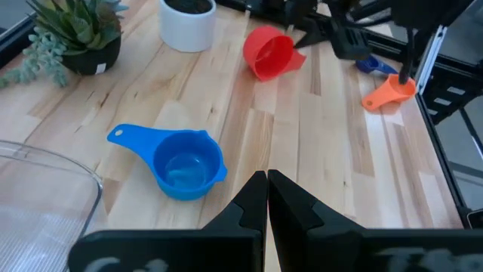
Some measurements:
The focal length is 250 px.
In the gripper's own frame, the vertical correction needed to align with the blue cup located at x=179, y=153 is 70mm down.
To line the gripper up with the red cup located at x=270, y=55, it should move 40mm to the right and 46mm up.
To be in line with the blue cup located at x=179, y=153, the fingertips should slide 93mm to the left.
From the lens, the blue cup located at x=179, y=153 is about 316mm away.
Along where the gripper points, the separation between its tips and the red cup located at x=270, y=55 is 394mm.
